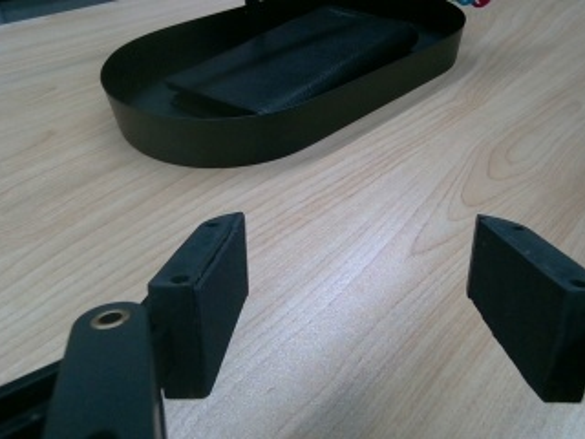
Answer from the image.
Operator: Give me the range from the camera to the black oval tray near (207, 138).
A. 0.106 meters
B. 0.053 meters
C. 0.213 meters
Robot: C.
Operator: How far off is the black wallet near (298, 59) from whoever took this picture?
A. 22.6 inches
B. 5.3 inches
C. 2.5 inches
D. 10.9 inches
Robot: D.
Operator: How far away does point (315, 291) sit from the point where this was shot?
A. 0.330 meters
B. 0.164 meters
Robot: B.
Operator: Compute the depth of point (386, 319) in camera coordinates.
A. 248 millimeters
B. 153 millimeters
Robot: B.
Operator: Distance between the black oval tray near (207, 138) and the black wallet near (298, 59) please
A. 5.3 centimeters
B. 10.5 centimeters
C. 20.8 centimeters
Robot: B.
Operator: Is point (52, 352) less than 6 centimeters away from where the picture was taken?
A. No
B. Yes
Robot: A.
